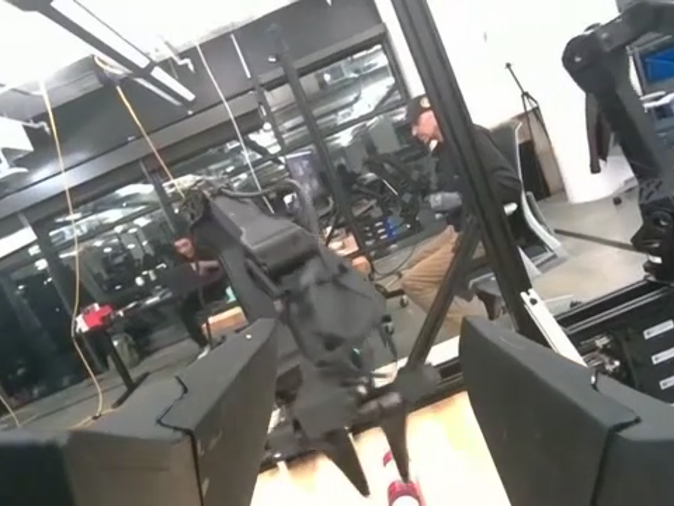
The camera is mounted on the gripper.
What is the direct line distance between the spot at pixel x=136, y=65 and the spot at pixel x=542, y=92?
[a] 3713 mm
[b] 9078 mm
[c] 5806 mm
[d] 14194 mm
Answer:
[a] 3713 mm
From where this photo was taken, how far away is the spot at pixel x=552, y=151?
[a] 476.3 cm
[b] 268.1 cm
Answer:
[a] 476.3 cm
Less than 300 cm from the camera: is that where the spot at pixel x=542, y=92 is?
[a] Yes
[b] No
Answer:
[b] No
